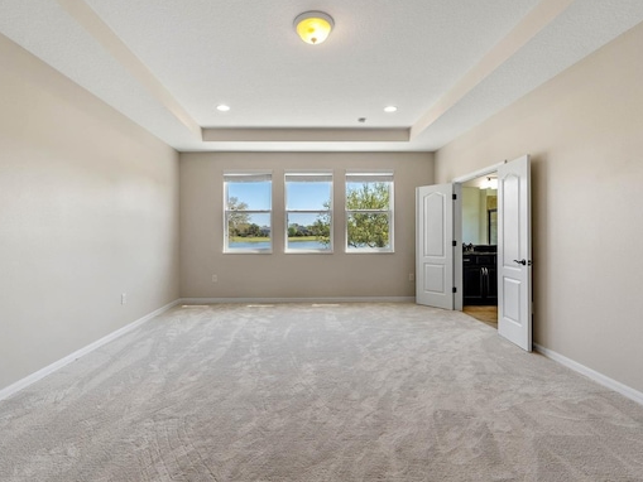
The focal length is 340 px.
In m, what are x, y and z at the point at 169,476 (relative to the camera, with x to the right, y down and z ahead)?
(-0.76, 1.18, 1.73)

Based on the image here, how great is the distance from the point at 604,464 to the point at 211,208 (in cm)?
569

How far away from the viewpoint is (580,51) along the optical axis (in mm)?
2855

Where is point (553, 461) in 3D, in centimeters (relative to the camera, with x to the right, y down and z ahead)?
(124, 117, 189)

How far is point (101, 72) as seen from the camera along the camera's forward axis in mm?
3028

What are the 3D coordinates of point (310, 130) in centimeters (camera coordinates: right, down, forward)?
(-19, -178, 546)

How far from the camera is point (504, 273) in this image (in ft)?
13.4

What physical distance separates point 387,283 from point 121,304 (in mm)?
4180

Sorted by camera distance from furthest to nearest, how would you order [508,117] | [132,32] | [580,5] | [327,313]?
[327,313]
[508,117]
[132,32]
[580,5]

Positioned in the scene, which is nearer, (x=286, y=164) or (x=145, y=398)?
(x=145, y=398)

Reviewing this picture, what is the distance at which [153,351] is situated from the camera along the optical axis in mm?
3557

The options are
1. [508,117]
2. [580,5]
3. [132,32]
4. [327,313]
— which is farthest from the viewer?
[327,313]

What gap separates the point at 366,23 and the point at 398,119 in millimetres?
2467

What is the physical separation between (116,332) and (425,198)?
196 inches

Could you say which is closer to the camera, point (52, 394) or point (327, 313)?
point (52, 394)

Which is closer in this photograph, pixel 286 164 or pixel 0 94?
pixel 0 94

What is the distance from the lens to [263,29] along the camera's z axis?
275 cm

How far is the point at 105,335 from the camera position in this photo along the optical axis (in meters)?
3.82

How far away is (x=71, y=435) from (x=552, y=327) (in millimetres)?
4029

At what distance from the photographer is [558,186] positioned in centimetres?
334

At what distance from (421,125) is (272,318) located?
354 centimetres

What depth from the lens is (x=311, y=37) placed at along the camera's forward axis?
2675mm

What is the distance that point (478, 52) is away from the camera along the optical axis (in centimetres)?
320
